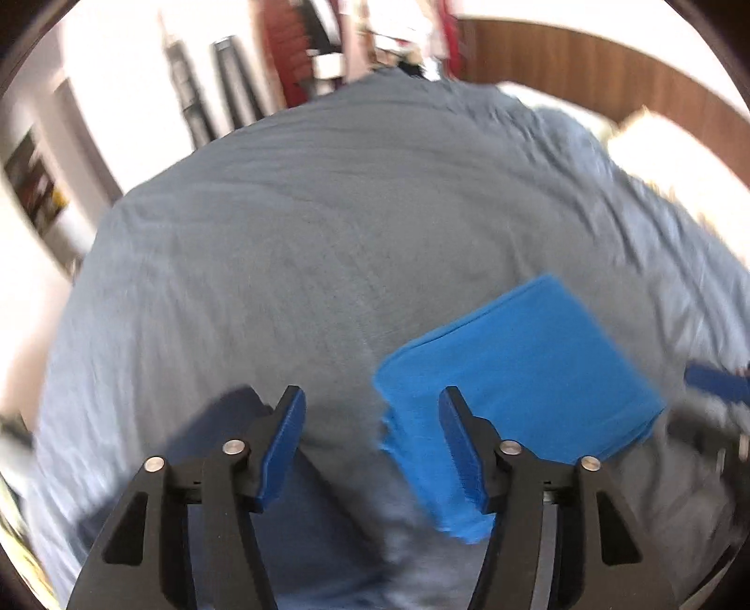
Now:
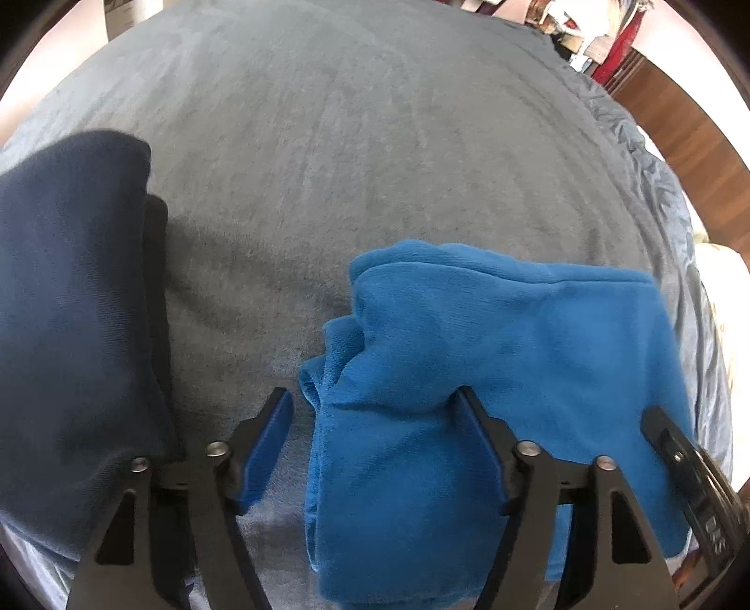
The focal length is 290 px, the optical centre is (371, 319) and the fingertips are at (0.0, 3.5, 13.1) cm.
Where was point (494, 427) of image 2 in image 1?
[477, 426]
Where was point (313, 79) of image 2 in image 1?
[285, 275]
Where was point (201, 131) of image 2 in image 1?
[250, 351]
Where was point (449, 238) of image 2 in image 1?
[420, 333]
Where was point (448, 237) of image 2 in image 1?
[420, 333]
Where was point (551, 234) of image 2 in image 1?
[481, 276]
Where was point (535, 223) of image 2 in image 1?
[467, 279]
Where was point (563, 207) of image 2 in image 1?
[480, 247]
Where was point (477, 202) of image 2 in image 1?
[425, 298]
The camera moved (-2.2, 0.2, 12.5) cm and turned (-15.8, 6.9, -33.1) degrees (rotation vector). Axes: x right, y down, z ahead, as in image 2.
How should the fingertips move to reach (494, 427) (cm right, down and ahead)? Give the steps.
In image 1: (477, 426)
Lens distortion: too large to triangulate
Depth by eye ≈ 8.1 cm
Right of the camera ≈ 3.9 cm
Down from the camera ≈ 3.4 cm
Offset = (right, down, depth) - fingertips = (3.9, 3.4, 8.1) - (0.0, 3.5, 13.1) = (3.9, -0.1, -5.0) cm
Between the fingers? maybe
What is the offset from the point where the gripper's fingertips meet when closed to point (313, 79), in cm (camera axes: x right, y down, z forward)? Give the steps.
In image 1: (285, 275)
Lens distortion: too large to triangulate
Depth by eye ≈ 18.5 cm
Right of the camera ≈ -5.1 cm
Down from the camera ≈ -21.0 cm
Offset = (right, down, depth) - fingertips = (-5.1, -21.0, 18.5) - (0.0, 3.5, 13.1) = (-5.1, -24.5, 5.4) cm
Between the fingers? no
